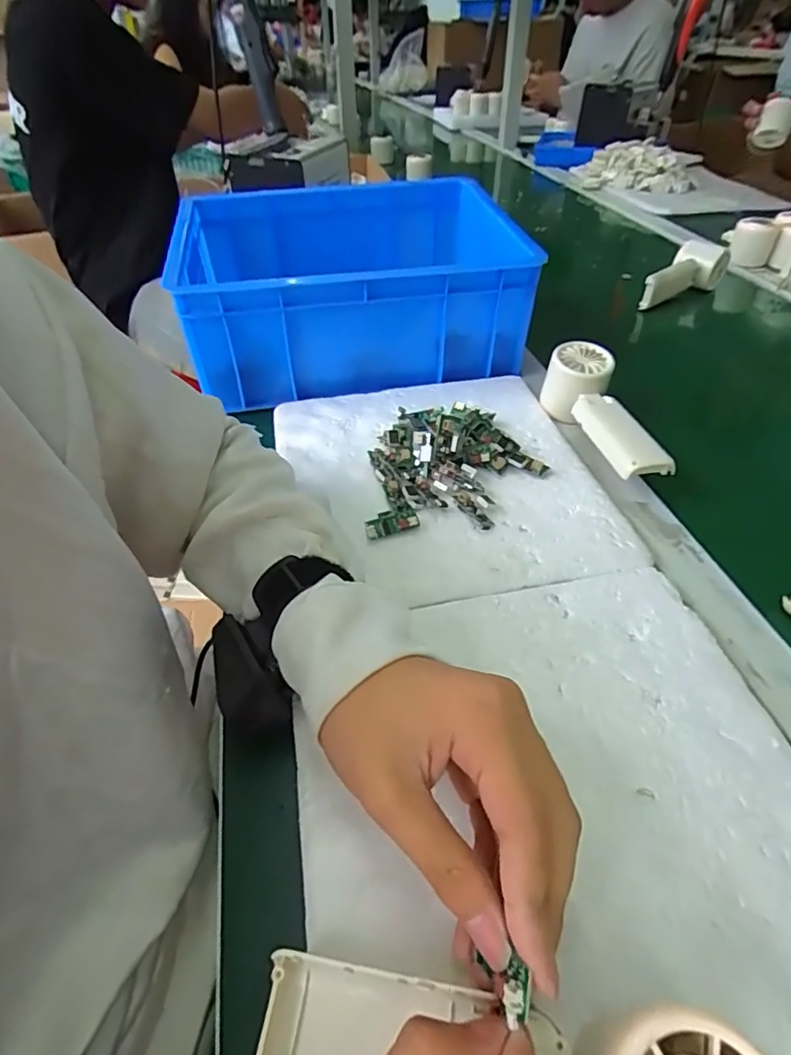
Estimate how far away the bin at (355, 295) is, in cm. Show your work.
Edges: (173, 303), (547, 259)
Physical span ~ 40.8 cm
Span in the image = sqrt((547 - 173)**2 + (303 - 259)**2) = 377 px
Focal length ~ 550 px
Depth = focal length * physical span / span in the image = 550 * 40.8 / 377 = 59.5 cm
